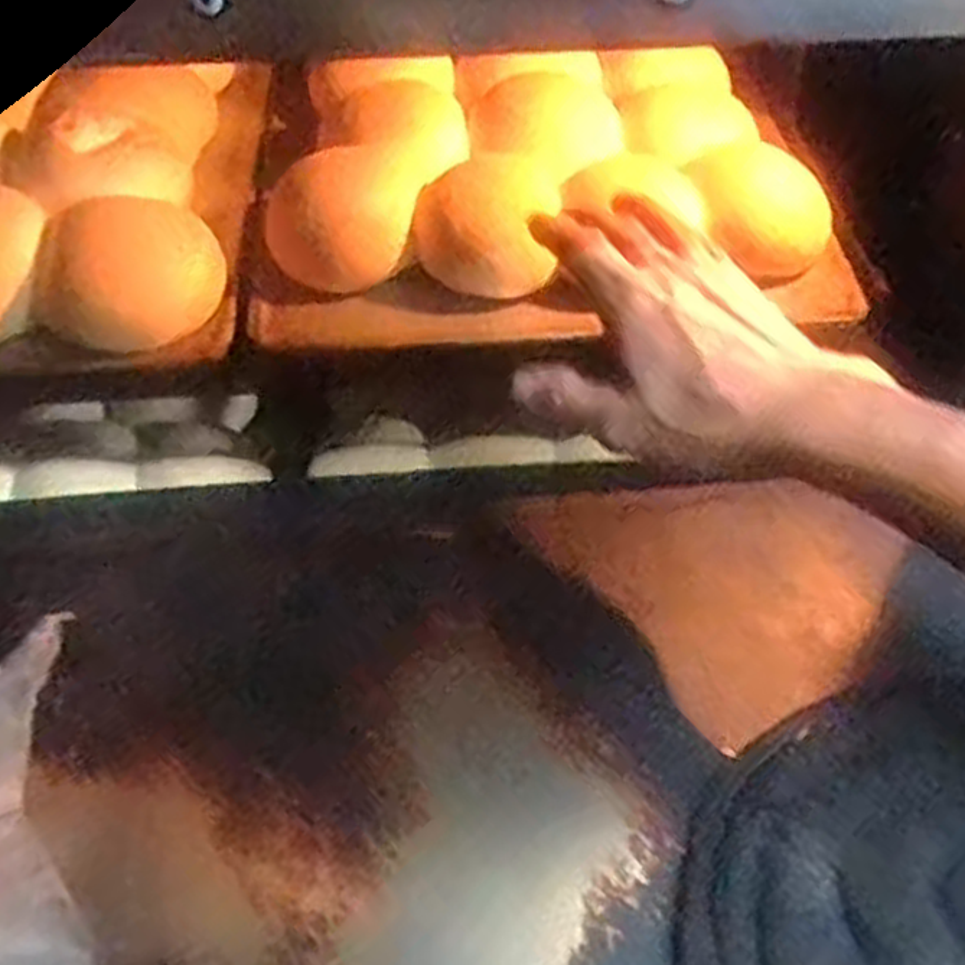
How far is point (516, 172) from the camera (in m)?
0.60
